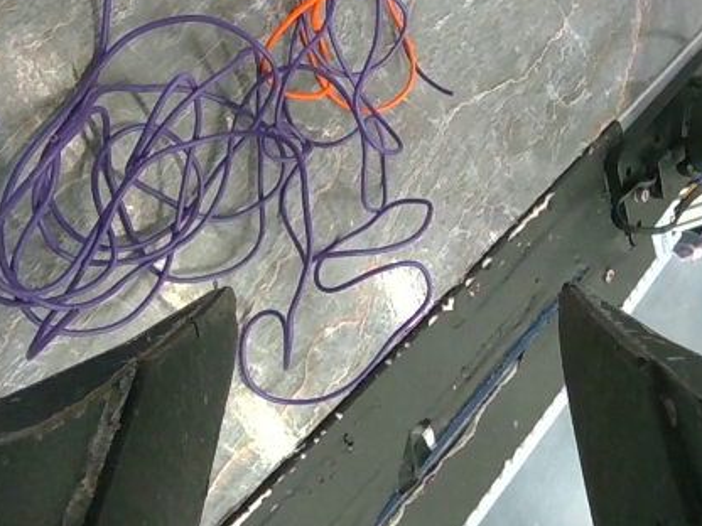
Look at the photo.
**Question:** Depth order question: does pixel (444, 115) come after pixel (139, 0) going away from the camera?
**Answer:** Yes.

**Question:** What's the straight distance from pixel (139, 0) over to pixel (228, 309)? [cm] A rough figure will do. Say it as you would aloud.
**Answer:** Eleven centimetres.

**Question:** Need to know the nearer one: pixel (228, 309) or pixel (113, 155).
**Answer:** Pixel (228, 309).

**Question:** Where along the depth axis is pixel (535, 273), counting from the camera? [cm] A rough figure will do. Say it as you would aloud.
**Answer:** Thirty-five centimetres.

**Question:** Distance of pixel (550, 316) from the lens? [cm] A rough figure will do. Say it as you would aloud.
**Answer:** Thirty-seven centimetres.

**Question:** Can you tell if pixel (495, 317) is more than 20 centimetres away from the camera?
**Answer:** Yes.

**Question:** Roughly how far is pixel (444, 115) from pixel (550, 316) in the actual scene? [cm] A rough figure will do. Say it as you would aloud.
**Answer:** Fourteen centimetres.

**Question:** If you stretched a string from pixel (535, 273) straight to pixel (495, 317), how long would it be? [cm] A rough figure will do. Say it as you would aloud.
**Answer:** Four centimetres.

